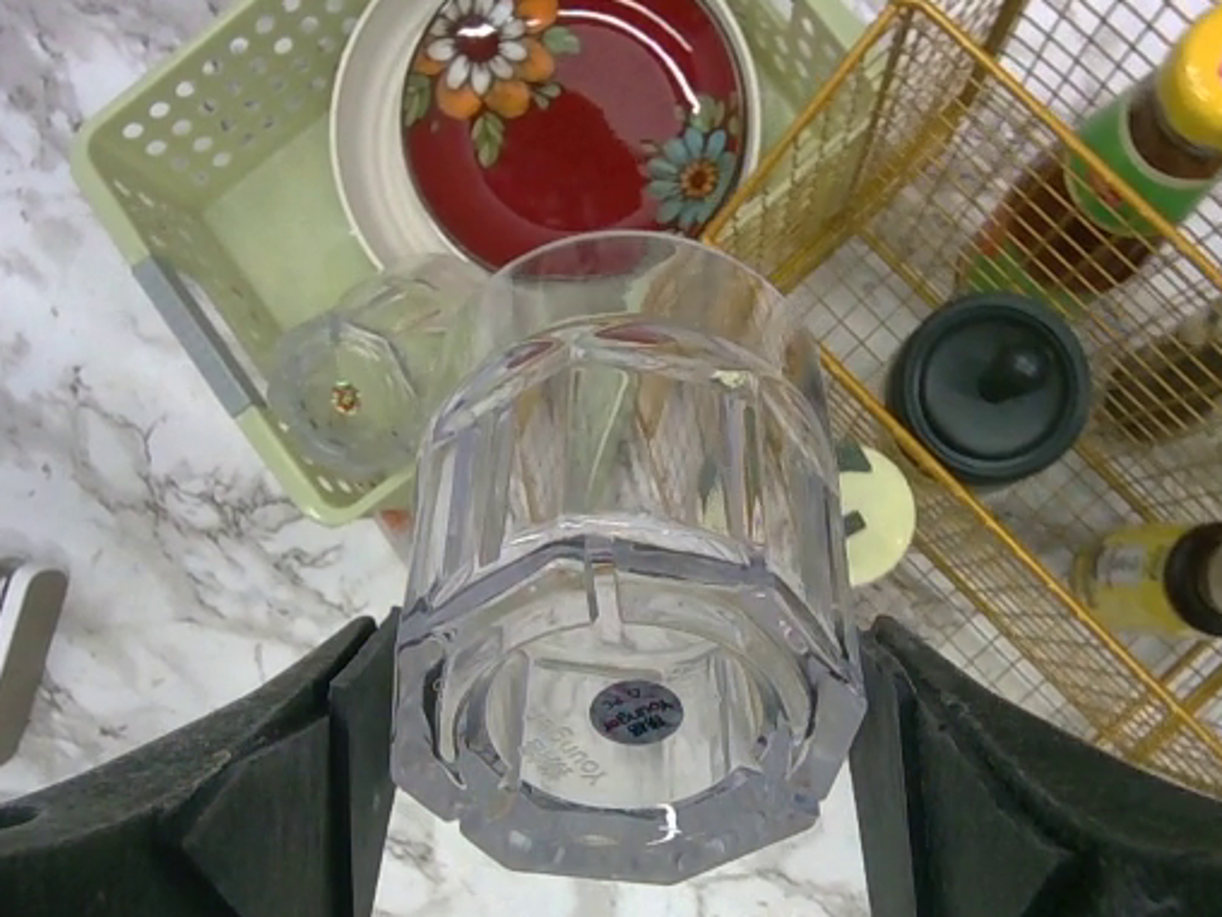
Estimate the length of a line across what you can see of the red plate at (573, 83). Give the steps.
Actual size ≈ 15.9 cm
Edges: (405, 125), (740, 71)
Size in the image = √((740 − 405)² + (125 − 71)²) = 339 px
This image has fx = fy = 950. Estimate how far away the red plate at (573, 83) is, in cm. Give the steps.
Depth = focal length × actual size / size in the image = 950 × 15.9 / 339 = 44.6 cm
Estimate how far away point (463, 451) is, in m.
0.134
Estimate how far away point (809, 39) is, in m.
0.393
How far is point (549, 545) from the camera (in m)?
0.113
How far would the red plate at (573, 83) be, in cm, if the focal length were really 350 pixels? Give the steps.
Depth = focal length × actual size / size in the image = 350 × 15.9 / 339 = 16.4 cm
